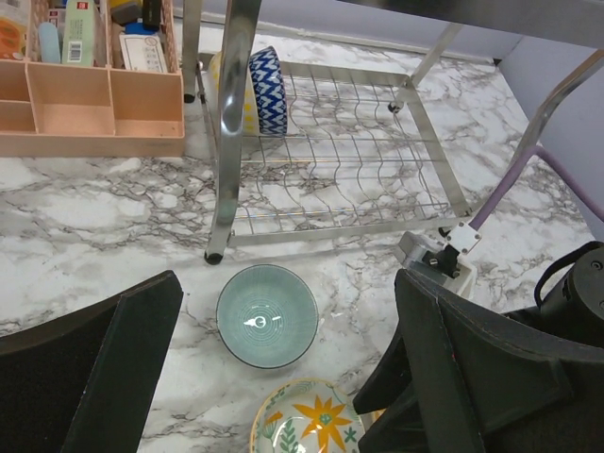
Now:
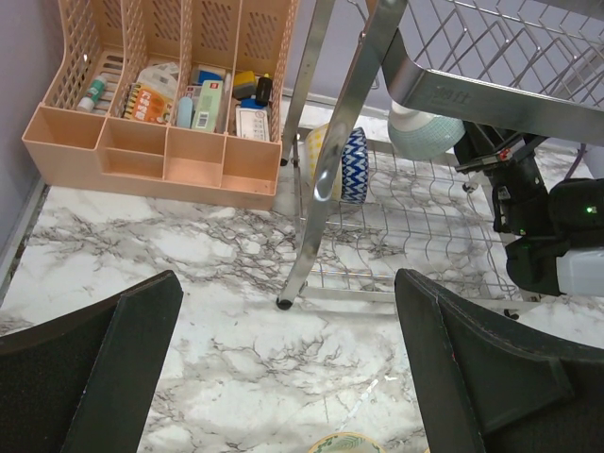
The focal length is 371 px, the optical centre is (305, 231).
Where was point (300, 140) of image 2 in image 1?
[203, 68]
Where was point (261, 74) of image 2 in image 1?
out of view
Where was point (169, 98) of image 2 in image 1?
[25, 26]
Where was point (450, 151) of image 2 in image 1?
[371, 69]
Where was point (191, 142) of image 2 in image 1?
[64, 81]
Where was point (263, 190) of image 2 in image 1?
[170, 132]
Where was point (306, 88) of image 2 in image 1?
[197, 3]
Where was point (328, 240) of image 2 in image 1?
[253, 180]
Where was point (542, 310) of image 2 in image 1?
[472, 222]
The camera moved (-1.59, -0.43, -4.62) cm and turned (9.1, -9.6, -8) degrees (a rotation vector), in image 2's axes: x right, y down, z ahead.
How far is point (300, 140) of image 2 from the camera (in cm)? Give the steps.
In image 1: (203, 68)
Lens distortion: small
With the camera's turn undone = (203, 68) rotated by (-9.1, 9.6, 8) degrees = (289, 130)
Shift in x = 289 − 300 = -11 px
Pixels from centre = 289 − 305 = -16 px
Depth = (focal length × move right − pixels from centre × move ahead) ÷ shift = (371 × (-1.59) − (-16) × (-4.62)) ÷ (-11) = (-589.89 − 73.92) ÷ (-11) = -663.81 ÷ (-11) = 60.3 cm
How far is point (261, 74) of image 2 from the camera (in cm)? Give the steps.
In image 1: out of view, so can't triangulate
Estimated depth ≈ 72.1 cm
